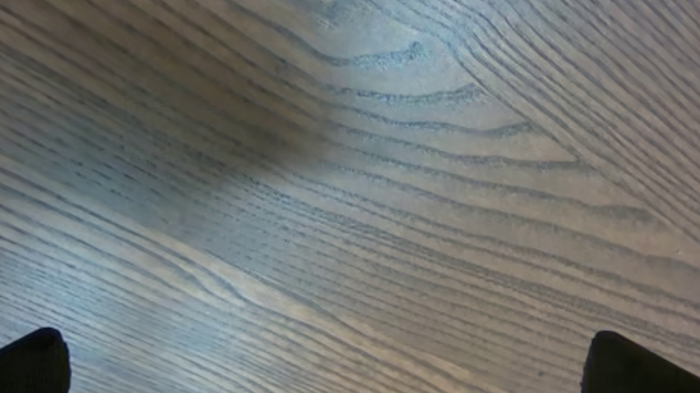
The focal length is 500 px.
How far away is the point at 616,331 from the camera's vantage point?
0.920 ft

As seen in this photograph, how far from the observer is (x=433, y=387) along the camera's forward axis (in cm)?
27.2

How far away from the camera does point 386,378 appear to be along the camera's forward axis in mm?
263

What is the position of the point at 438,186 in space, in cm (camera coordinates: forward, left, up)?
(22.4, -3.9, 0.5)

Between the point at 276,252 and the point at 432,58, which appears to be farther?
the point at 276,252

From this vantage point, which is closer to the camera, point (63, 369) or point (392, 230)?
point (63, 369)

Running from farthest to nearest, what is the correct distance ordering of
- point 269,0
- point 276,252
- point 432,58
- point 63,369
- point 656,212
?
point 656,212 → point 276,252 → point 432,58 → point 269,0 → point 63,369

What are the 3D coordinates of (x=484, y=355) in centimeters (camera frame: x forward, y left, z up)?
(27.0, -7.1, -8.5)

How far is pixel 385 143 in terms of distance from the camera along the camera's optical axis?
0.690 feet

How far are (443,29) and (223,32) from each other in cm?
8.5

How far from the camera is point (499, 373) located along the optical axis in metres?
0.28

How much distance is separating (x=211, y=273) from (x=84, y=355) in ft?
0.24

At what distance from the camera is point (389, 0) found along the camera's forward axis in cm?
18.8

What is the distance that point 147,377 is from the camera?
235 millimetres

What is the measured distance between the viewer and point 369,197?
0.22m

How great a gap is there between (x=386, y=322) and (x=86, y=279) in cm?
14.1

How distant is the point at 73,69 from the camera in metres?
0.17

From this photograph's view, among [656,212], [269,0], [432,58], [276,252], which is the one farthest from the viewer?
[656,212]

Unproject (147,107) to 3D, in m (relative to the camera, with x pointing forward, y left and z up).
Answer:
(0.186, 0.078, 0.034)

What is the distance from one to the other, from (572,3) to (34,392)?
21.8 cm

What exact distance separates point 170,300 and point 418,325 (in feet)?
0.40

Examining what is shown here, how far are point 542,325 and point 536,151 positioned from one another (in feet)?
0.33
